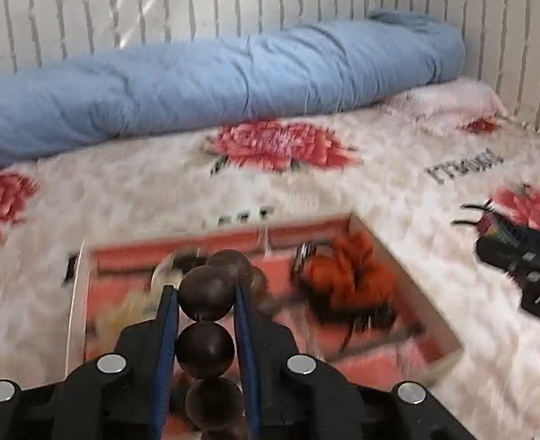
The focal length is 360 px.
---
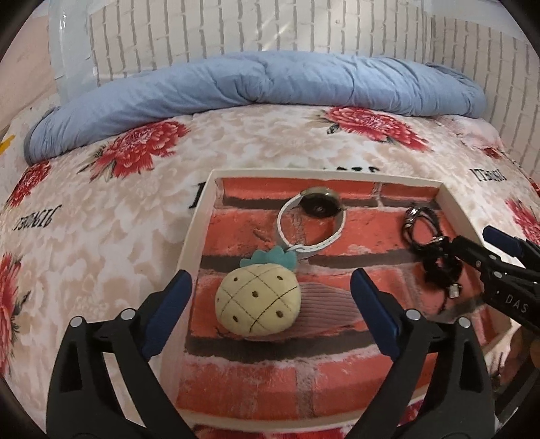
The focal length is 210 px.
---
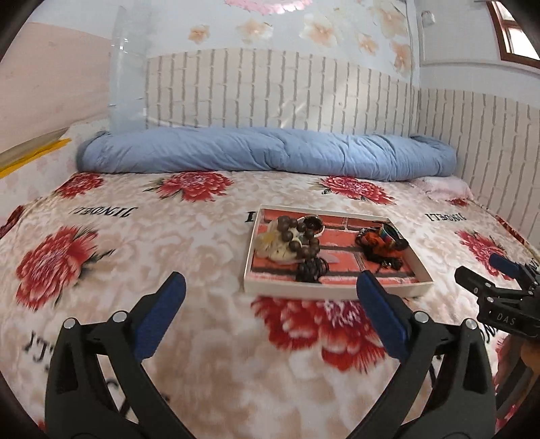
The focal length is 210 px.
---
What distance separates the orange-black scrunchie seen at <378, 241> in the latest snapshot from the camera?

Around 14.1 inches.

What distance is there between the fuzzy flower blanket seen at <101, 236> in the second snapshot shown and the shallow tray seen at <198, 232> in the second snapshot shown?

6.0 inches

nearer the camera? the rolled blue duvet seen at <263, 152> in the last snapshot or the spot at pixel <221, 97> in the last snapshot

Going with the rolled blue duvet seen at <263, 152> in the last snapshot.

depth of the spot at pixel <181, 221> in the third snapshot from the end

Depth: 18.1 inches.

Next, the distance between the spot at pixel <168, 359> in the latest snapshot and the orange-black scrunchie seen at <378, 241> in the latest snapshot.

~15.4 inches

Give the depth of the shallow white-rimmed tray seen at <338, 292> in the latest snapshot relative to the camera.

About 10.9 inches from the camera.

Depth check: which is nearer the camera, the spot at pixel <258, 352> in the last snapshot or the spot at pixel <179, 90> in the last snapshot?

The spot at pixel <258, 352> in the last snapshot.

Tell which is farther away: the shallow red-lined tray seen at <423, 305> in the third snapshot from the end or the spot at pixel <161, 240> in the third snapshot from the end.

The farther one is the spot at pixel <161, 240> in the third snapshot from the end.

